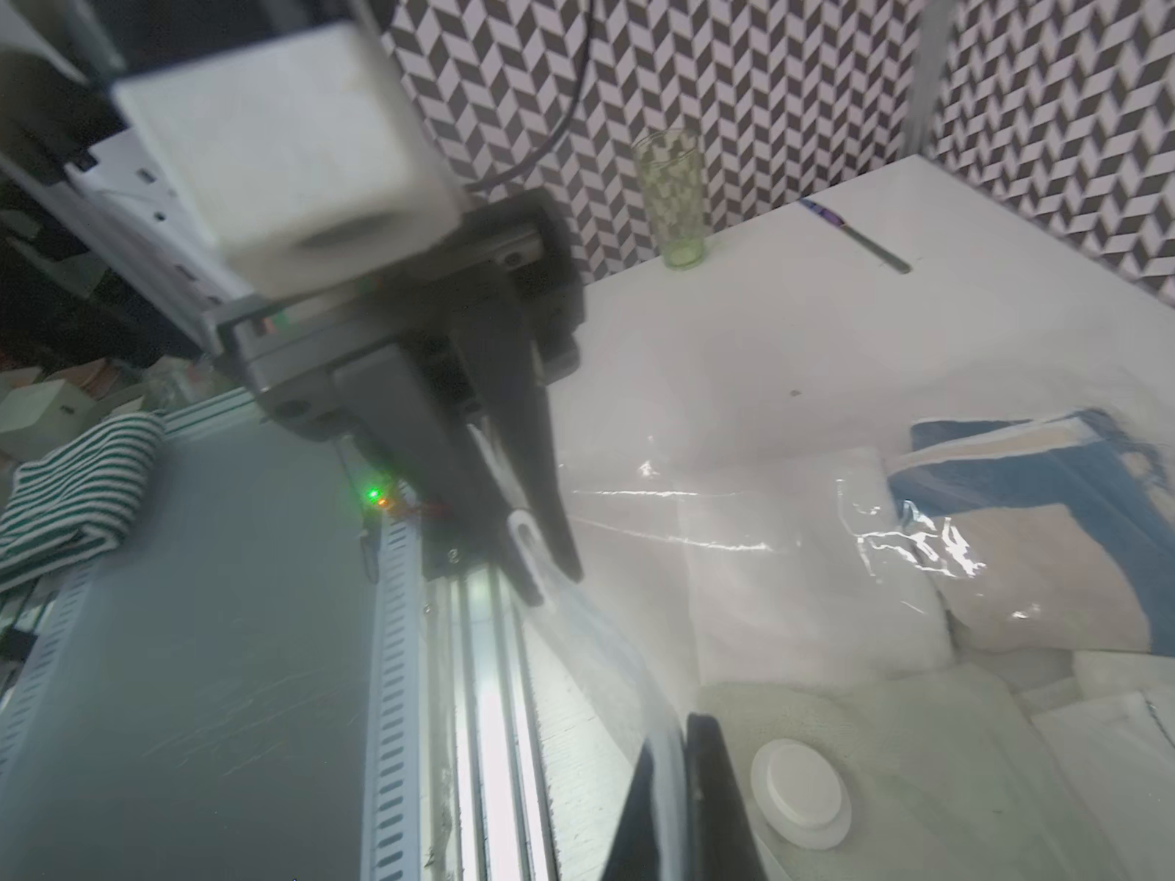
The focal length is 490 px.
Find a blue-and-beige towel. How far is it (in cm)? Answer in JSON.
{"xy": [1060, 561], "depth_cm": 33.4}
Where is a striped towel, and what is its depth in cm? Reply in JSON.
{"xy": [76, 493], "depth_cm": 56.7}
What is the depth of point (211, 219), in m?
0.06
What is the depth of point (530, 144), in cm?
57.0
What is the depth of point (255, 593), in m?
0.49
